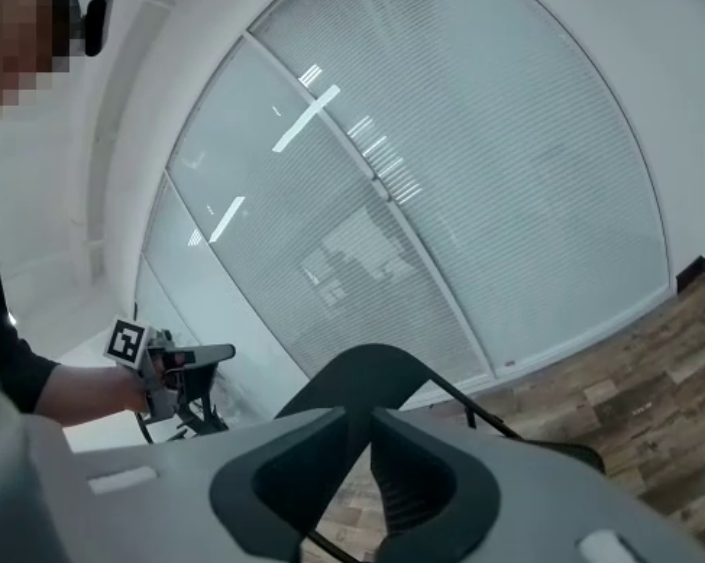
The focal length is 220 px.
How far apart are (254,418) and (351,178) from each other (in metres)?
2.668

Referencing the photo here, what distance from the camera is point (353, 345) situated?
1.242m

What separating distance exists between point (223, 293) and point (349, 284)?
1.053 m

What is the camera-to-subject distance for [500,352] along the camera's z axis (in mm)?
922

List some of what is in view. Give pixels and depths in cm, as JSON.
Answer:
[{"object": "backrest", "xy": [364, 368], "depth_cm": 48.3}]

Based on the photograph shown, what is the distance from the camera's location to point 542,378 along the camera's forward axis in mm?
796

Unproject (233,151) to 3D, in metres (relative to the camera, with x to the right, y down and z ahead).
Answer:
(-0.688, -0.769, 1.113)

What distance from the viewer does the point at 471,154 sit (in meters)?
0.725

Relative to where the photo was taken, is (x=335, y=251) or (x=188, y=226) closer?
(x=335, y=251)

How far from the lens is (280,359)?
1558mm

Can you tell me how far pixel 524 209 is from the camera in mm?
709

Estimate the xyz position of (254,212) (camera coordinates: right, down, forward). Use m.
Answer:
(-0.564, -0.406, 1.193)

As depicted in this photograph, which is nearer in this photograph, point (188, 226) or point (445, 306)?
point (445, 306)

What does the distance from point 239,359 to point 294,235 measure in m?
1.349

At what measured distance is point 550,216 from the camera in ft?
2.212

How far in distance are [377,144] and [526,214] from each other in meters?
0.664

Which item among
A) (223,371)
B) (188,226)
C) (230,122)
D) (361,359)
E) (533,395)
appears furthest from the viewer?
(223,371)

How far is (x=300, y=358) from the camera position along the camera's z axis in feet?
4.777
